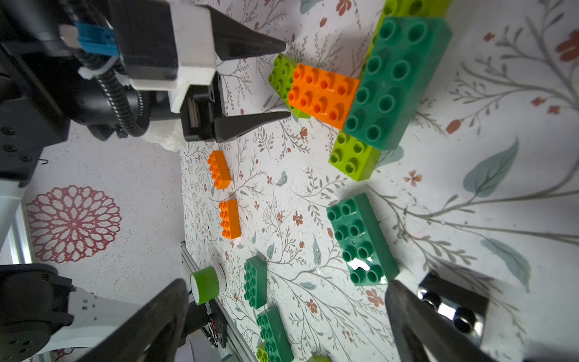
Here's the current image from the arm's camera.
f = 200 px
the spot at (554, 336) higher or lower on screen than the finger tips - lower
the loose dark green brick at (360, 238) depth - 0.161 m
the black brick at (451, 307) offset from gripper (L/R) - right by 0.097 m
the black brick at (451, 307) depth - 0.120 m
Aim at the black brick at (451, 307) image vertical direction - down
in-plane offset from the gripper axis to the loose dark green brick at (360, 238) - right by 0.057 m / down by 0.025 m
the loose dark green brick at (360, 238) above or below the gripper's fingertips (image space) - above
